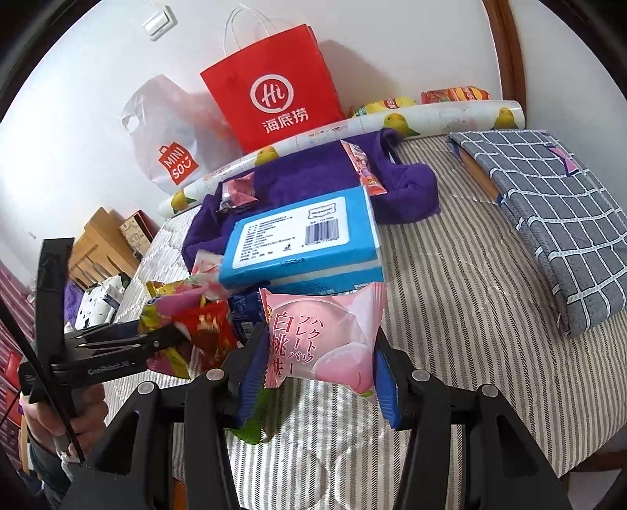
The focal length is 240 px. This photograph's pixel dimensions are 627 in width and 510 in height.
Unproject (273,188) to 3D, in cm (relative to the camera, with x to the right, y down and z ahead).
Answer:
(-8.2, -14.1, 41.5)

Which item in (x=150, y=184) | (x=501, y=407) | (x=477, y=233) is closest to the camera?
(x=501, y=407)

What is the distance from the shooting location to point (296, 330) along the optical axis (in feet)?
0.362

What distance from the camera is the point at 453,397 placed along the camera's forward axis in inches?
2.51

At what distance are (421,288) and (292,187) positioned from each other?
0.281 metres

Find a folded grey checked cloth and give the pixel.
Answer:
[549, 220]

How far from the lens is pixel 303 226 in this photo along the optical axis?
220mm

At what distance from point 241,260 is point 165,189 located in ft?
1.530

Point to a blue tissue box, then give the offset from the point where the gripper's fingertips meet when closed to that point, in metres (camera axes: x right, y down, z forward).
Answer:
(302, 243), offset (-0.015, -0.057, 0.078)

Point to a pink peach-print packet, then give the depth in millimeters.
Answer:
[325,334], 106 millimeters

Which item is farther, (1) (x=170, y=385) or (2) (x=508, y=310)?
(1) (x=170, y=385)

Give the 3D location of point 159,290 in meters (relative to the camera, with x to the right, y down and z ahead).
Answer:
(-0.200, 0.029, 0.256)

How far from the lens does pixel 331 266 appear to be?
20.2cm

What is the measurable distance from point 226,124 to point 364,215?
0.479m

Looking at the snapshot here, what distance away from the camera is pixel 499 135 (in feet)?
0.873

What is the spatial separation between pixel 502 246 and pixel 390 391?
8.57 inches

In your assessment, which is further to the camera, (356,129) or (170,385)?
(356,129)

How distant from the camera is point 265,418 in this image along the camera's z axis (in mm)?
175

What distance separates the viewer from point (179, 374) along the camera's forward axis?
18.3cm

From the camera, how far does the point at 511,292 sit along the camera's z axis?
0.166 m
